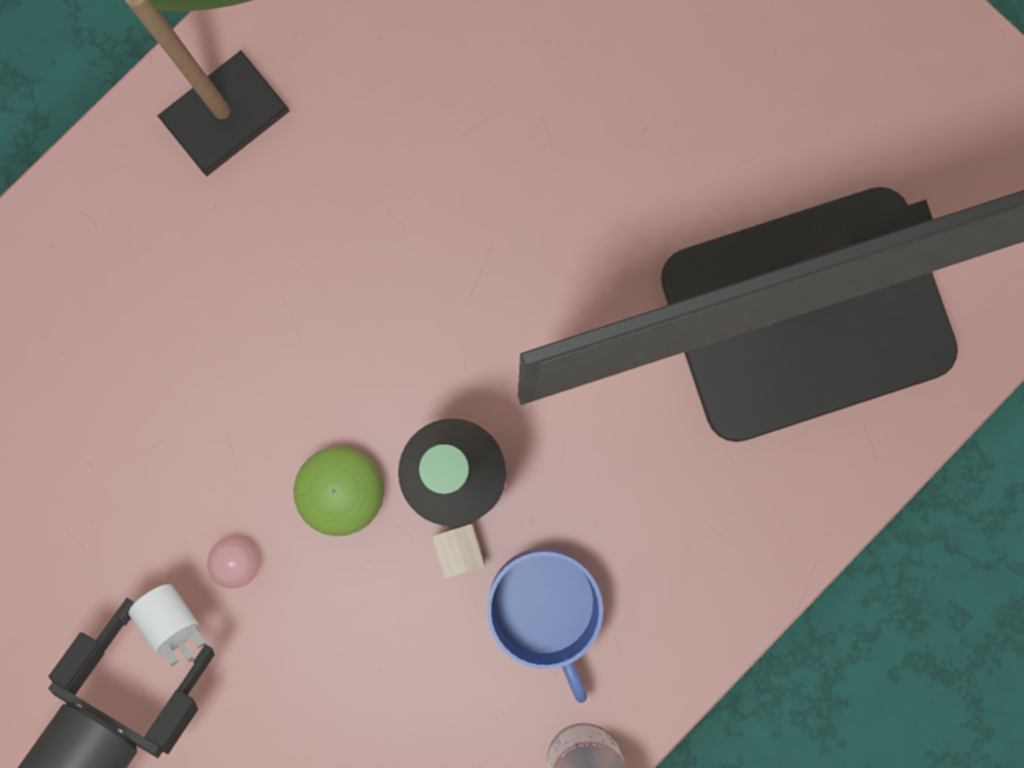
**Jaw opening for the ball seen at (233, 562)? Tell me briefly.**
41 millimetres wide.

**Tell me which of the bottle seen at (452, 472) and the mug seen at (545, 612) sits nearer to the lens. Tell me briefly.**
The bottle, by the look of it.

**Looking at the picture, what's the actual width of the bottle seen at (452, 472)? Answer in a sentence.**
I'd say 73 millimetres.

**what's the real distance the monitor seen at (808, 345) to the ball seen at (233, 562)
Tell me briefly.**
Roughly 506 millimetres.

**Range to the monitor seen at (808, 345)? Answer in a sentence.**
It's 1141 millimetres away.

